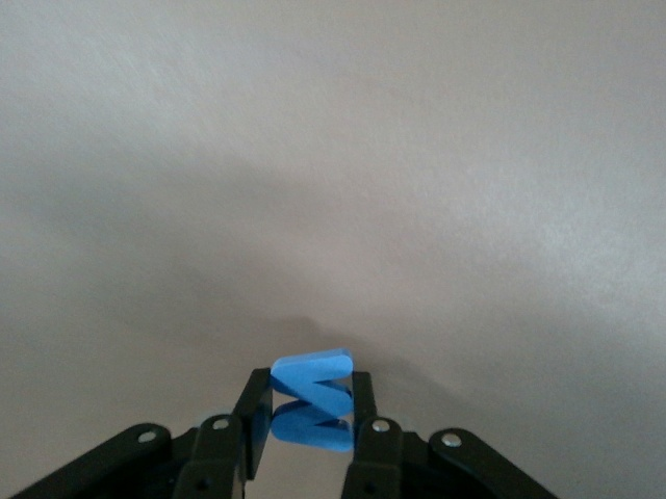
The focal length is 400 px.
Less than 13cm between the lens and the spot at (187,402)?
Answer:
No.
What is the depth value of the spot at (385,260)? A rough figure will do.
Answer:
20cm.
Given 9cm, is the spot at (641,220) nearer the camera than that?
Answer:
No.
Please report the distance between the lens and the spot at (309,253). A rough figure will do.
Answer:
20cm.
